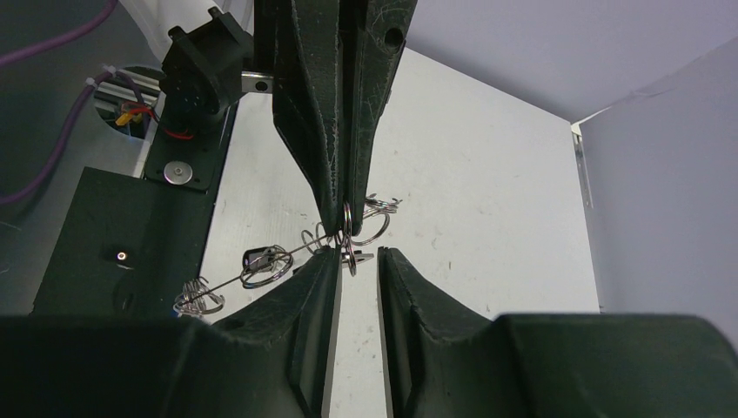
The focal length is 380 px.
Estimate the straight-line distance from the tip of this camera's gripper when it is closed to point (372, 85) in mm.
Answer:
67

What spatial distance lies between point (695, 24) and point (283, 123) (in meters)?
0.777

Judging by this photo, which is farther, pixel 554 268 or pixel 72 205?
pixel 554 268

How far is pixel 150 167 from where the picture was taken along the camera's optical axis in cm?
42.0

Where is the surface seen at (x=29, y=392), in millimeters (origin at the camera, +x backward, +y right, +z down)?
(-30, -27, 15)

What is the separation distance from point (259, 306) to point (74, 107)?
1.475 feet

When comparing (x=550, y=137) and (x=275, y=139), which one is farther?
(x=550, y=137)

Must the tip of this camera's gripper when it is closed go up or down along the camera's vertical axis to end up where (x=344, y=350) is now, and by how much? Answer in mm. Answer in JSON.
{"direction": "down", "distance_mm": 156}

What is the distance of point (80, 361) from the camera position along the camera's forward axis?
32mm

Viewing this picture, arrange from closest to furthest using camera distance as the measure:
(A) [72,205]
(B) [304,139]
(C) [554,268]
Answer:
1. (B) [304,139]
2. (A) [72,205]
3. (C) [554,268]

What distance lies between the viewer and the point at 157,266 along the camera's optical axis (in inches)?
15.61

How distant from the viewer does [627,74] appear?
2.414 ft

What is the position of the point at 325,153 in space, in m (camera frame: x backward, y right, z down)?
(-0.151, -0.016, -0.022)

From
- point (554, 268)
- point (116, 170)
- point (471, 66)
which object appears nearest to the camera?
point (116, 170)

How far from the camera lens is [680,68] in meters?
0.710

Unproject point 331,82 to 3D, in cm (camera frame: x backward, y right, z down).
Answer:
(-14.6, -1.4, -4.9)

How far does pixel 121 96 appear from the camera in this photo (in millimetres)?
428

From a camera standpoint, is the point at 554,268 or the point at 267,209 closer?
the point at 267,209

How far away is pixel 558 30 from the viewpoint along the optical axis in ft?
2.133

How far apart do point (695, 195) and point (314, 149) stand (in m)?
0.758

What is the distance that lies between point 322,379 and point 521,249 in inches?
24.81

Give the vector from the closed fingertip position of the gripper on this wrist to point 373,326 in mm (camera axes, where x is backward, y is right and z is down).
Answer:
(-340, 13, 135)

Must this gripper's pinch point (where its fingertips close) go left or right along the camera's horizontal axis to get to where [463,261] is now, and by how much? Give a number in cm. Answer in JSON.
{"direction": "right", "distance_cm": 15.5}

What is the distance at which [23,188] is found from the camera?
36.6 cm

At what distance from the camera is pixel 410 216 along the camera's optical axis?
573mm

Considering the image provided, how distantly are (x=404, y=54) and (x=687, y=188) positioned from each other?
21.83 inches

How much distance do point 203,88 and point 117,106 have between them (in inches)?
5.48
